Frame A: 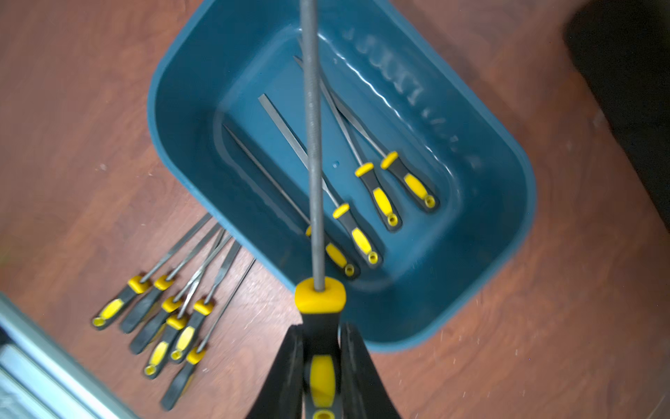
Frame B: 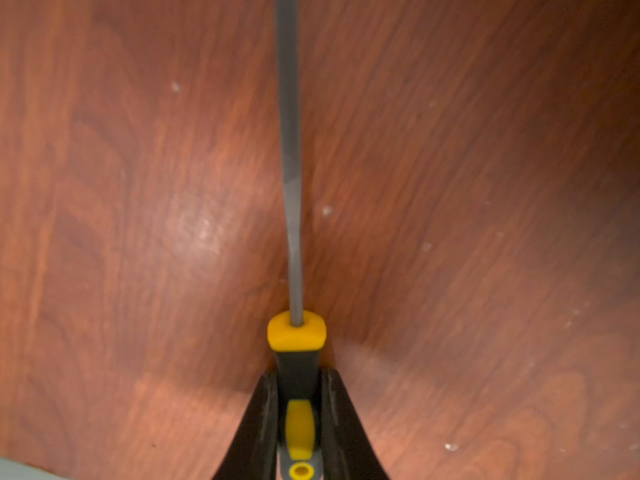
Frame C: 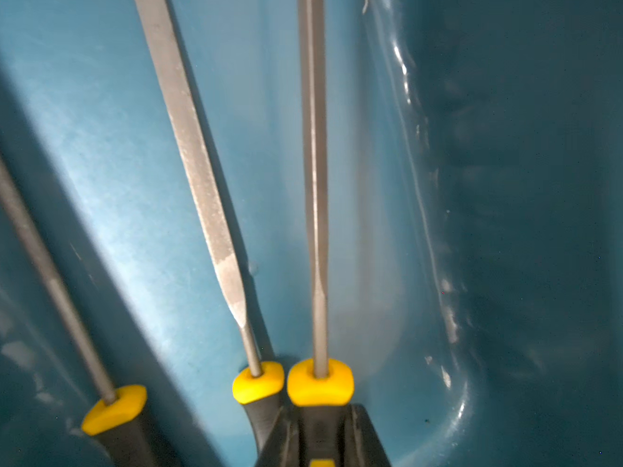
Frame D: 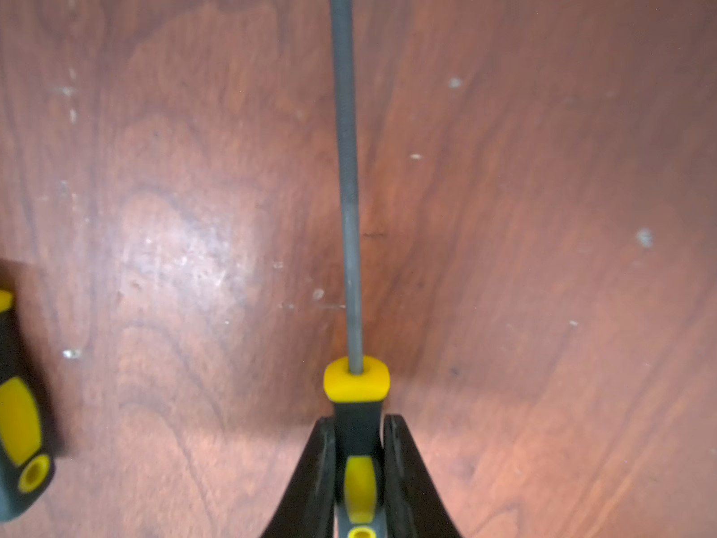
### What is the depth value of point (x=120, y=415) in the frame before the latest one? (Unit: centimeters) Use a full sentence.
The range from the camera to point (x=120, y=415) in the frame before the latest one is 9.6 centimetres.

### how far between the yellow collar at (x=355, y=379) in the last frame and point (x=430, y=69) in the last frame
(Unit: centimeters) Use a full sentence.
The 3D distance between the yellow collar at (x=355, y=379) in the last frame and point (x=430, y=69) in the last frame comes to 7.8 centimetres.

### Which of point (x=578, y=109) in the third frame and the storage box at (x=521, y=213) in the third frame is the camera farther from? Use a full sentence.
Between point (x=578, y=109) in the third frame and the storage box at (x=521, y=213) in the third frame, the one lying at greater depth is the storage box at (x=521, y=213) in the third frame.

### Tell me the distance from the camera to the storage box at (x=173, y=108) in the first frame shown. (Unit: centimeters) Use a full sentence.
The range from the camera to the storage box at (x=173, y=108) in the first frame shown is 17.1 centimetres.

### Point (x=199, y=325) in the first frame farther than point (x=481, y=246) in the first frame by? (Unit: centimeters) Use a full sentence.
Along the optical axis, point (x=199, y=325) in the first frame is offset behind point (x=481, y=246) in the first frame by 5.7 centimetres.

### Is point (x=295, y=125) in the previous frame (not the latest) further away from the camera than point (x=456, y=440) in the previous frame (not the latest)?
No.

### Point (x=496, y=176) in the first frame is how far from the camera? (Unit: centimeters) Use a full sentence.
Point (x=496, y=176) in the first frame has a depth from the camera of 16.7 centimetres.

